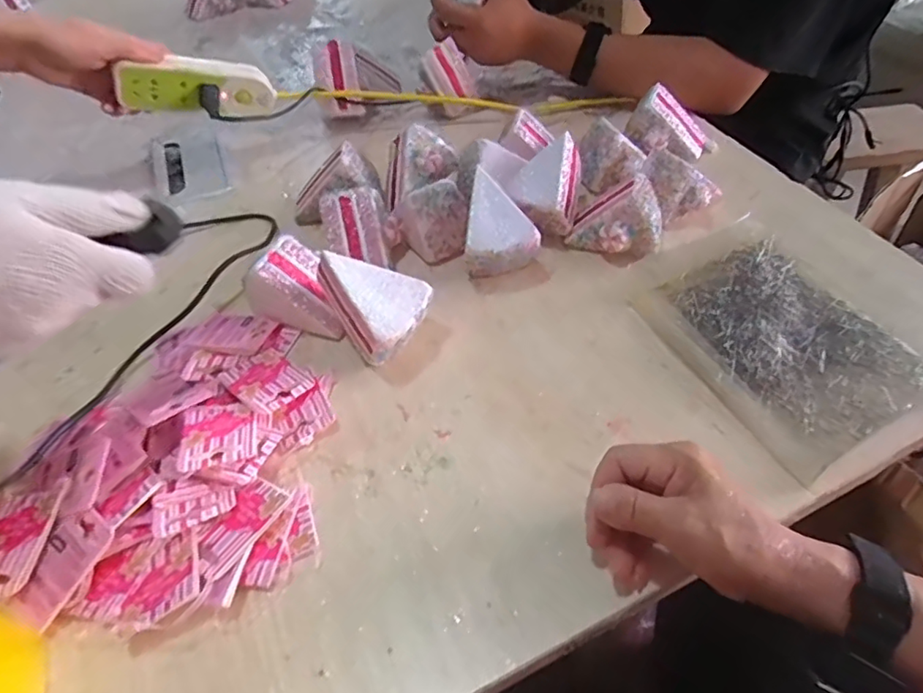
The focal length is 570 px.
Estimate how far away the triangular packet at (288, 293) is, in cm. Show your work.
Opposite edges: (294, 237), (294, 328)
True span ~ 7.8 cm
Span in the image = 328 - 237 = 91 px
Depth = focal length * true span / span in the image = 570 * 7.8 / 91 = 48.9 cm
